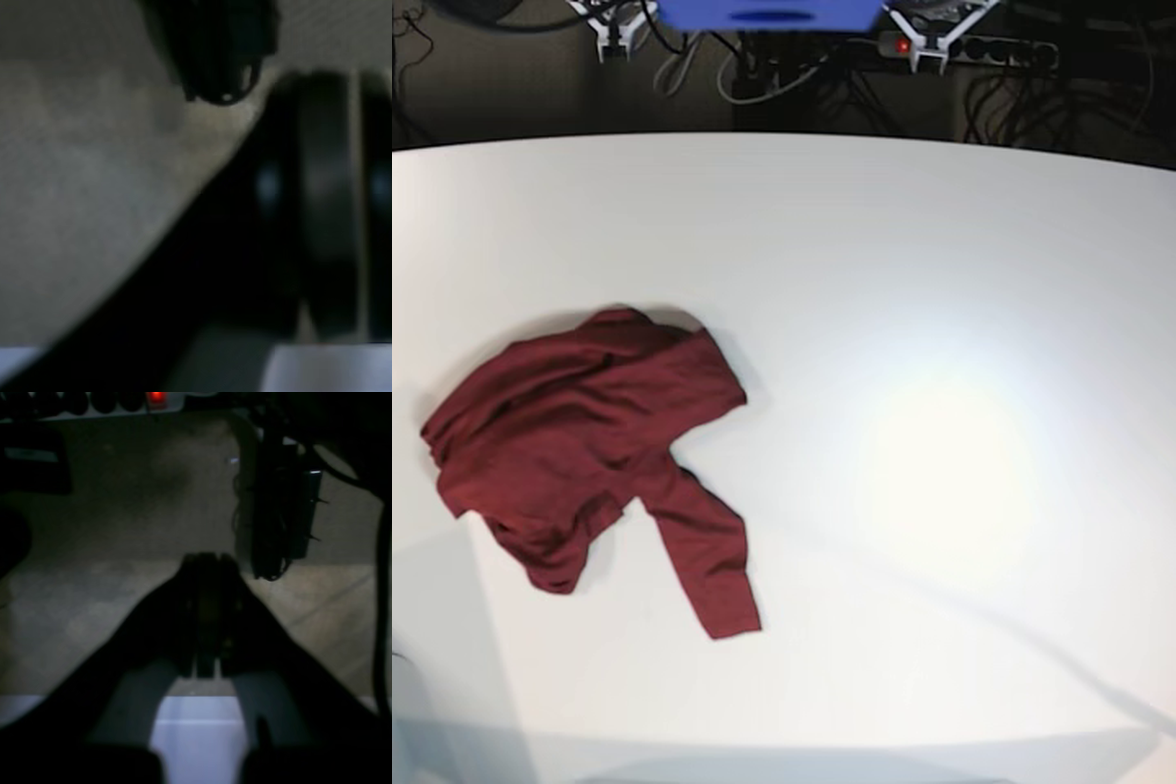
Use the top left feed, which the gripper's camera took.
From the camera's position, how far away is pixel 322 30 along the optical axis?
0.65 meters

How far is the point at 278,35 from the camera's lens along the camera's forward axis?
66.1cm

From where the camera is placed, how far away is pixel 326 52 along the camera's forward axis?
666mm

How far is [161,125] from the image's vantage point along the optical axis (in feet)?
2.58

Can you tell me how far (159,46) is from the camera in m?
0.71

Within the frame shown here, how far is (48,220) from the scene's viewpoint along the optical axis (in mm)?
935

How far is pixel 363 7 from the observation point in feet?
2.05

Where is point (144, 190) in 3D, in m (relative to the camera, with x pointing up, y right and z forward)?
(0.008, -0.060, 0.868)

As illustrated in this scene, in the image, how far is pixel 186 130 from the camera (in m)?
0.79

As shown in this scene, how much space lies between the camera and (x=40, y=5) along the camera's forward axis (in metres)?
0.70
